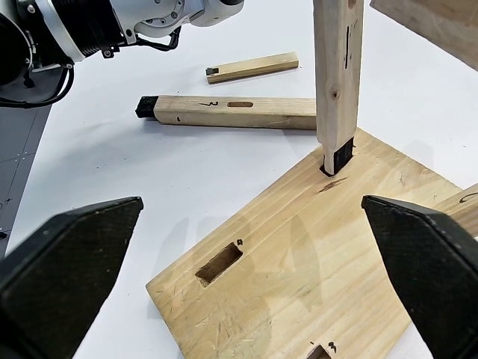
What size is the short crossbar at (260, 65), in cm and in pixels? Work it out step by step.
Real size ≈ 13.4 cm
Edges: (206, 76), (298, 59)
Size in pixels = √((298 − 206)² + (76 − 59)²) = 94 px
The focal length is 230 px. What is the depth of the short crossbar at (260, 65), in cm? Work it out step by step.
Distance from the camera = focal length × real size ÷ size in pixels = 230 × 13.4 ÷ 94 = 32.8 cm
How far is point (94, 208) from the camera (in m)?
0.073
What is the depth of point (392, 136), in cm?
25.3
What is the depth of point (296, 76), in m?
0.326
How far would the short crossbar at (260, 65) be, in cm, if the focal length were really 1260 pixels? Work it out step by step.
Distance from the camera = focal length × real size ÷ size in pixels = 1260 × 13.4 ÷ 94 = 179.6 cm
